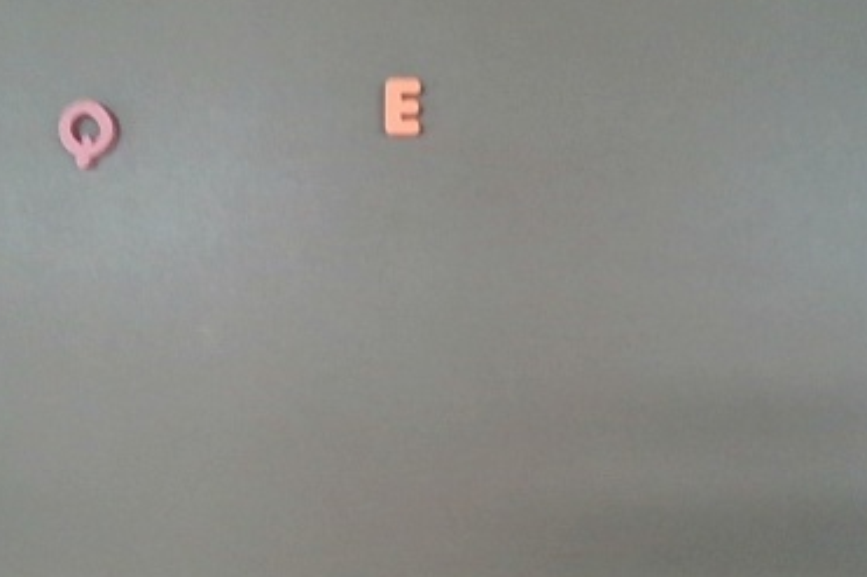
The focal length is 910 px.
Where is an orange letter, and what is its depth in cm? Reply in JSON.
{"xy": [405, 92], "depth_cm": 53.4}
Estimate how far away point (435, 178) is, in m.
0.540
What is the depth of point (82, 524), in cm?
55.9
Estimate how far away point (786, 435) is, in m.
0.538
